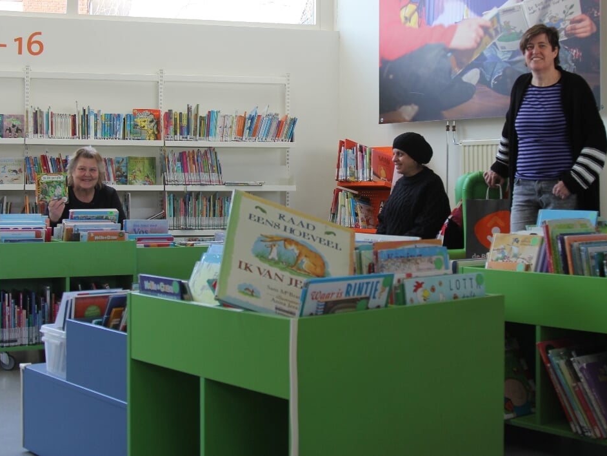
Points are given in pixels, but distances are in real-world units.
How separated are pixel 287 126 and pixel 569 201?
3.55 meters

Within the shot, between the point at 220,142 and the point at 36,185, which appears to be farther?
the point at 220,142

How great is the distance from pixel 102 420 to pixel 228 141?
4354 mm

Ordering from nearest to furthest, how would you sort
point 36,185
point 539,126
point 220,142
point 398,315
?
point 398,315 → point 539,126 → point 36,185 → point 220,142

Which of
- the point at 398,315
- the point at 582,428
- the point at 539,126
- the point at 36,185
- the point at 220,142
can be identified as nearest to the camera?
the point at 398,315

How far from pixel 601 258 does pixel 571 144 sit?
1.08 m

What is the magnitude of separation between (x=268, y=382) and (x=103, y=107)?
5.29m

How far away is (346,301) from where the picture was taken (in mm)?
1741

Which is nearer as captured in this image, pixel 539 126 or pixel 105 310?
pixel 105 310

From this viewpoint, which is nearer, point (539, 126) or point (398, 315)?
point (398, 315)

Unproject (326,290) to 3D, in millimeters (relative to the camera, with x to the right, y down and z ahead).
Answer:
(48, 132, 1689)

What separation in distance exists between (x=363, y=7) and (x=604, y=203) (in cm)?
296

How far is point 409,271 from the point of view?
6.80 ft

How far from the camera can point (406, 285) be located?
1.93 m

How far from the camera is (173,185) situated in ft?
21.1

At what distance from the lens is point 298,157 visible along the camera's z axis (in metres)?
7.01

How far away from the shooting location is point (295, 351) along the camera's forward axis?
5.32 feet

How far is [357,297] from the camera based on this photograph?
5.78 ft

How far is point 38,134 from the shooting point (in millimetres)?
6201

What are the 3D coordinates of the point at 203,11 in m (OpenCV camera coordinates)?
(-0.87, -1.88, 6.92)

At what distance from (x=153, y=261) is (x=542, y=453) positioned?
2169 millimetres

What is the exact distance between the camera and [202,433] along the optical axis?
1.87 metres

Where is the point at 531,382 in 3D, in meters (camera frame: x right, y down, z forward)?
(0.80, 0.54, 2.80)
